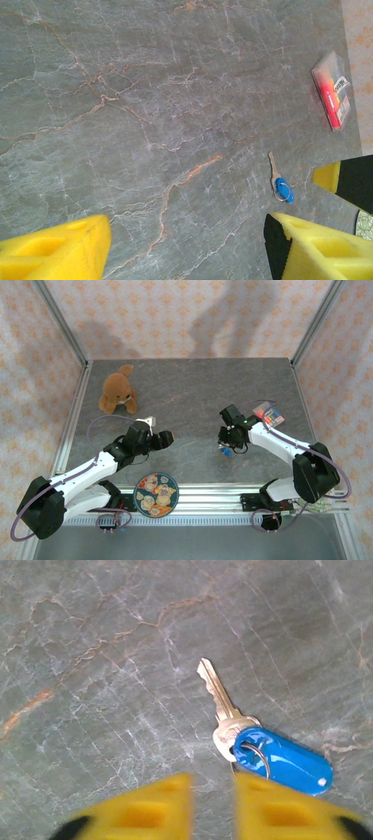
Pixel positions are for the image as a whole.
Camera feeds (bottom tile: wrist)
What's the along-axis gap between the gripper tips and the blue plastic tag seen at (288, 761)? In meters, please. 0.034 meters.
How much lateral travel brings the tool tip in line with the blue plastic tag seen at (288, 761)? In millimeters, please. Right 35 millimeters.
